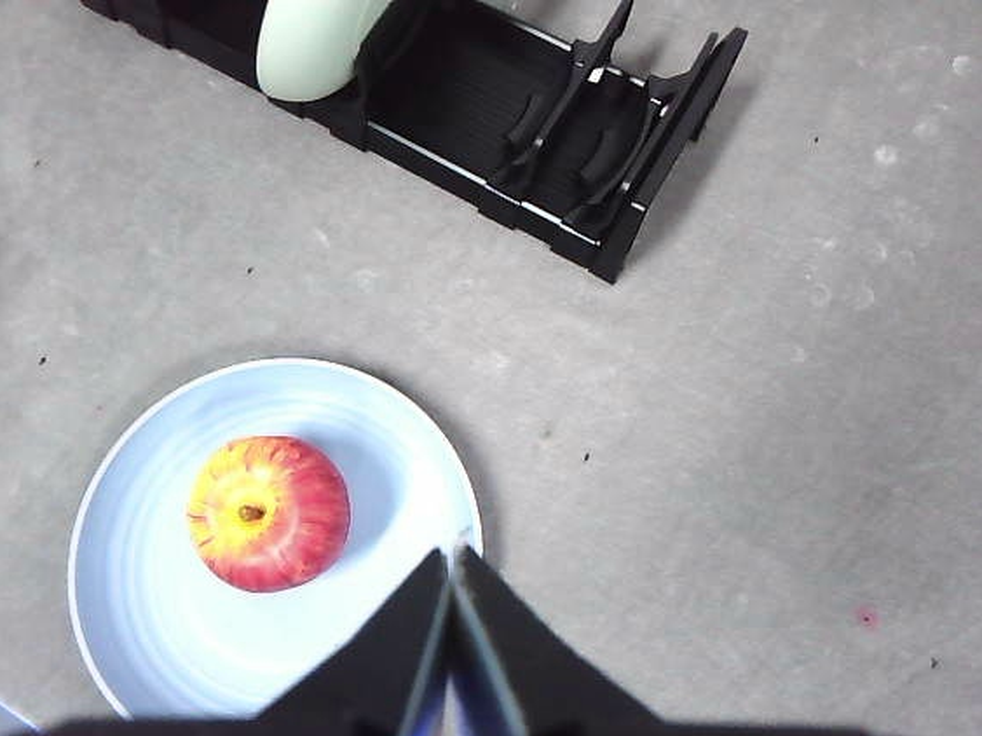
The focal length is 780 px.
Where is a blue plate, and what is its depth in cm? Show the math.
Pixel: (175, 644)
Opposite edges: (80, 650), (415, 405)
Size in pixels = √((415 - 80)² + (650 - 405)²) = 415 px
Actual size ≈ 19.7 cm
Distance = focal length × actual size / size in pixels = 780 × 19.7 / 415 = 37.0 cm
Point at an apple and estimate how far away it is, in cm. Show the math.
Pixel: (269, 515)
Opposite edges: (187, 514), (349, 514)
Size in pixels = 349 - 187 = 162 px
Actual size ≈ 7.4 cm
Distance = focal length × actual size / size in pixels = 780 × 7.4 / 162 = 35.6 cm
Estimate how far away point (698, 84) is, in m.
0.391
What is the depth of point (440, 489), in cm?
41.5
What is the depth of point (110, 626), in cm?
38.4
